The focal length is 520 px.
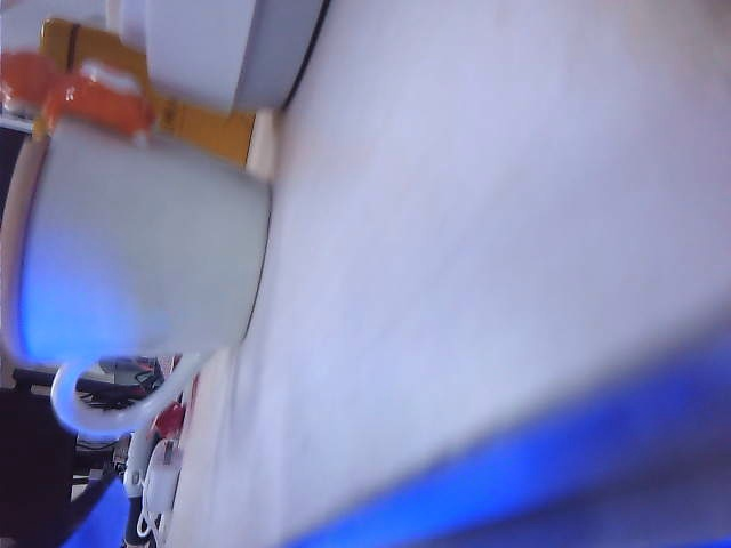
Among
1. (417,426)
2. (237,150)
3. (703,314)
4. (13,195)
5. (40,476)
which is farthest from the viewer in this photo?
(40,476)

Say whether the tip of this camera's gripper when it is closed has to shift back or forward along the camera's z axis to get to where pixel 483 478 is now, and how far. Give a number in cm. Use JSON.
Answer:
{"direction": "back", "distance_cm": 4.8}

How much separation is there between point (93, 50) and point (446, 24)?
0.331 metres

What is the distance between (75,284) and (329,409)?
0.122m

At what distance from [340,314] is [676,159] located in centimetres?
6.8

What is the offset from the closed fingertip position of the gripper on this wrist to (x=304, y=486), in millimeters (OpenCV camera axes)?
(-4, 3, 1)

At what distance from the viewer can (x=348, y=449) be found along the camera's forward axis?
0.078m

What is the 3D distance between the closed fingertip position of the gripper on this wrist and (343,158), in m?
0.064

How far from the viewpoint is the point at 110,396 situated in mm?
1345

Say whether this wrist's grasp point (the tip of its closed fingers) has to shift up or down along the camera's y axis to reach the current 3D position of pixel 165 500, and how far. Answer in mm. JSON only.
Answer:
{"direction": "down", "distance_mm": 178}

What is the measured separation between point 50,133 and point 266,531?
143 mm

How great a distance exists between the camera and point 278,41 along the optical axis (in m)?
0.159

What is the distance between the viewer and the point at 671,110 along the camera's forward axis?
0.033 meters

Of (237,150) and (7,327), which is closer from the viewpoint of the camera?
(7,327)

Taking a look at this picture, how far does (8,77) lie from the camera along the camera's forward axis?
16.8 centimetres

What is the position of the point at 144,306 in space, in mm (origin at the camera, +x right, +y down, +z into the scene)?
(-80, 12, 184)

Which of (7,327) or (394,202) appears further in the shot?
(7,327)

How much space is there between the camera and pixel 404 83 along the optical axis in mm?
82

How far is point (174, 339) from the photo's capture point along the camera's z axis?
0.198 metres

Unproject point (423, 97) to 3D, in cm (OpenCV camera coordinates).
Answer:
(0.7, -2.5, 7.3)

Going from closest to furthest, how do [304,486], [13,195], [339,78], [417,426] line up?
[417,426] < [304,486] < [339,78] < [13,195]

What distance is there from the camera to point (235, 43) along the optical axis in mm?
157

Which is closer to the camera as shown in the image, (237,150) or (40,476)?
(237,150)

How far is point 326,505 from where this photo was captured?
3.29 inches

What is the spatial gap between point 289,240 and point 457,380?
0.112m

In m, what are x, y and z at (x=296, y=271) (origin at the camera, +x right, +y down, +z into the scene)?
(-0.020, 0.000, 0.139)
